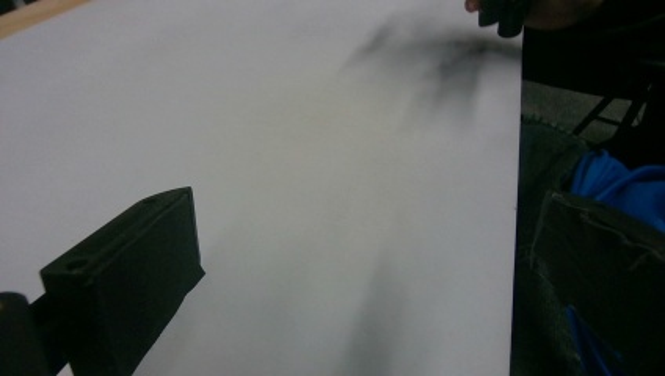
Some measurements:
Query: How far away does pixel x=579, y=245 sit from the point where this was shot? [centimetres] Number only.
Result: 7.4
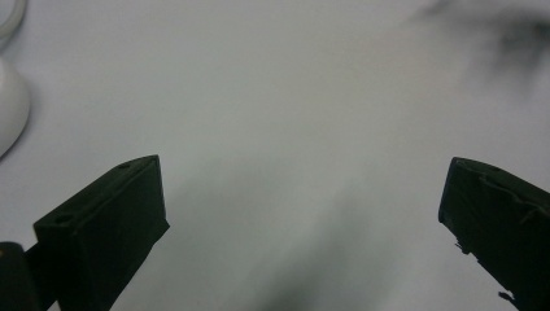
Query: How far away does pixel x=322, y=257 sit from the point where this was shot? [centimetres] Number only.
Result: 15.4
